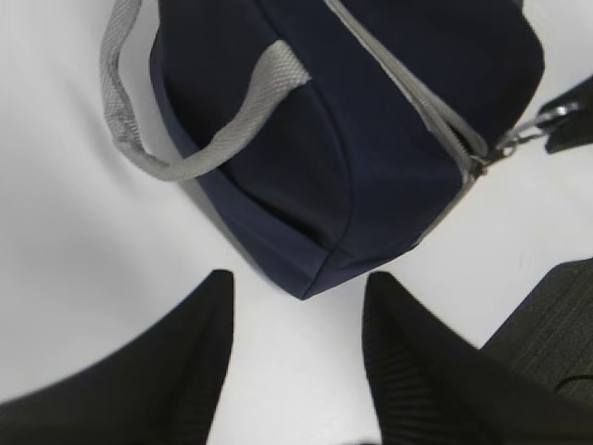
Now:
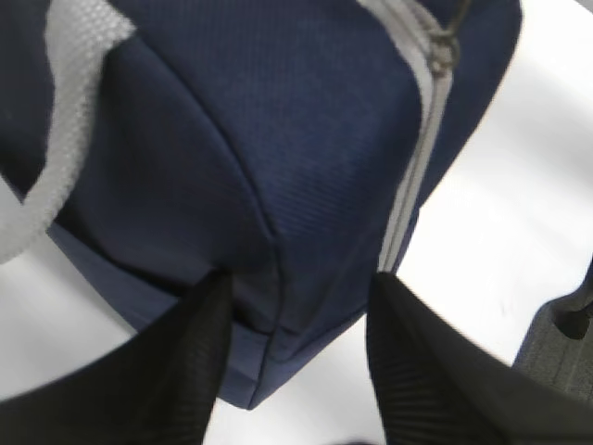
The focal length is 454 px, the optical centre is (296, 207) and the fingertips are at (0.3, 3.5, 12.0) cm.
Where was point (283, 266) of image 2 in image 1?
[352, 220]
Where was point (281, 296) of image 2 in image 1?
[344, 233]
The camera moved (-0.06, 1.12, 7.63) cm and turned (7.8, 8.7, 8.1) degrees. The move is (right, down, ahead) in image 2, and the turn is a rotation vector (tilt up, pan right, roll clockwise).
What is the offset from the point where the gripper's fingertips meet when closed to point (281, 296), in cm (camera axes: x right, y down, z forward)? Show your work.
In image 1: (344, 233)
Lens distortion: small
Corrected for the turn = (344, 233) rotated by (-7.8, -8.7, -8.1) degrees = (283, 293)
Disparity in y = 293 - 296 = -3 px, too small to triangulate
Depth by eye ≈ 11.2 cm
Right of the camera = (x - centre x) * depth / focal length = (281 - 296) * 11.2 / 454 = -0.4 cm
Down from the camera = (y - centre y) * depth / focal length = (296 - 207) * 11.2 / 454 = 2.2 cm
From the fingertips = (right, down, depth) - fingertips = (-0.4, 2.2, 11.2) - (0.3, 3.5, 12.0) = (-0.7, -1.3, -0.8) cm
Between the fingers? maybe
